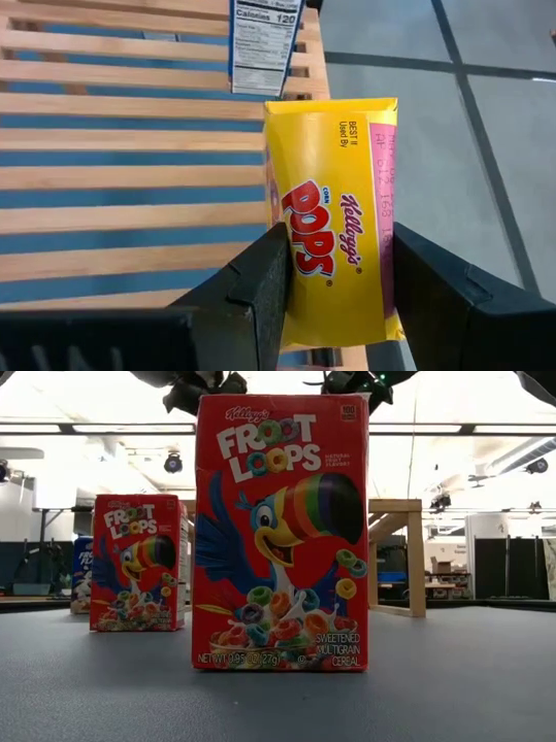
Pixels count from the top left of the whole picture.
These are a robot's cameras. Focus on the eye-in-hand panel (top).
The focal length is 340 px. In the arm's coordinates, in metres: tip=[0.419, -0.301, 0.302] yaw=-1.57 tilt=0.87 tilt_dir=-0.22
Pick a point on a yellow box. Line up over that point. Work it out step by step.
Yellow box: at (330, 215)
Spot straight below the gripper: (346, 241)
Gap right in the image ≈ -0.010 m
Gap up in the image ≈ 0.001 m
Image right, in the arm's axes = (cos(yaw), sin(yaw)) = (cos(-1.57), sin(-1.57)) = (0.001, -1.000)
Image up, in the arm's axes = (-sin(yaw), cos(yaw)) = (1.000, 0.001)
Move = gap right × image right + gap up × image up = -0.010 × (0.001, -1.000) + 0.001 × (1.000, 0.001) = (0.001, 0.010) m
Goal = tip + move = (0.419, -0.301) + (0.001, 0.010) = (0.420, -0.291) m
Length of the move = √(0.001² + 0.010²) = 0.010 m
Lined up before moving (within 0.02 m)? 0.010 < 0.02, so yes
